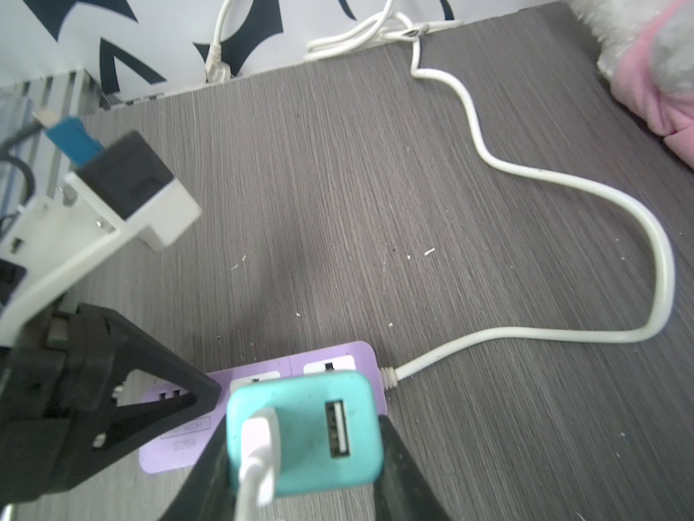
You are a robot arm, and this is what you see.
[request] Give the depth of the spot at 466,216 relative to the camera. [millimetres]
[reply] 259 millimetres
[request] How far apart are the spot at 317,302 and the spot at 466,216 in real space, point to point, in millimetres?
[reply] 144 millimetres
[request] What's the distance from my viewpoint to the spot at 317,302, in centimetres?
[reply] 23.2 centimetres
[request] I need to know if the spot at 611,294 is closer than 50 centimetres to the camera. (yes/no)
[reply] Yes
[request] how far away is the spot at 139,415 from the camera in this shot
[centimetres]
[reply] 14.7 centimetres
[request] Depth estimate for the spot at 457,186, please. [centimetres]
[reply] 27.0 centimetres
